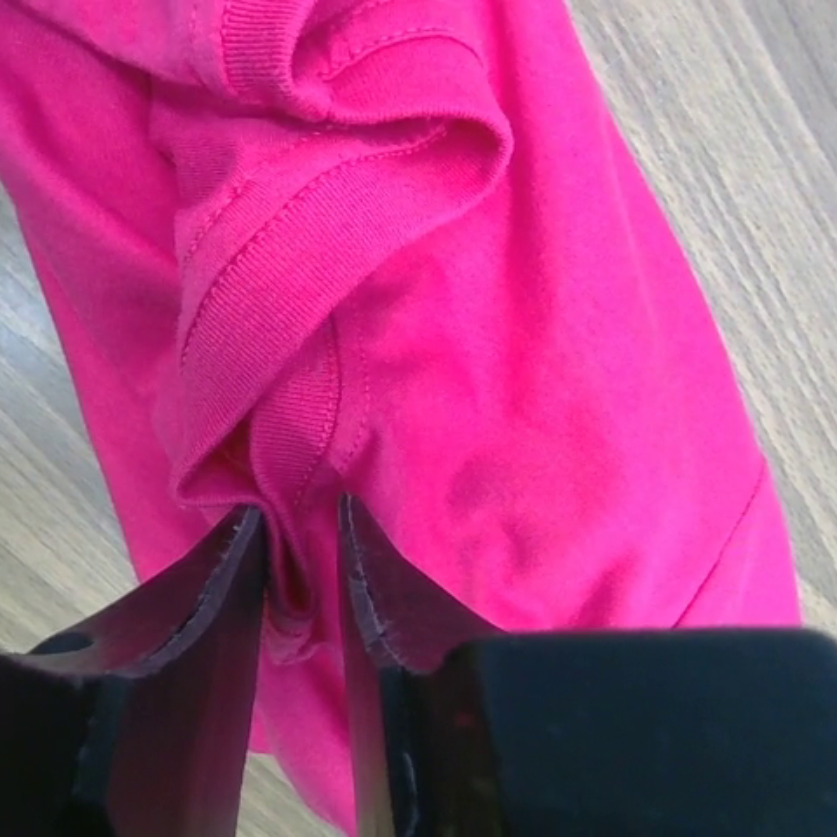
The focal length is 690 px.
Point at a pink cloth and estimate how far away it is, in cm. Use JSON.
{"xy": [353, 248], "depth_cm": 12.6}
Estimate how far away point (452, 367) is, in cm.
15.6
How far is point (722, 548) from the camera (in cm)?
18.3
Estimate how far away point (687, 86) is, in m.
0.176
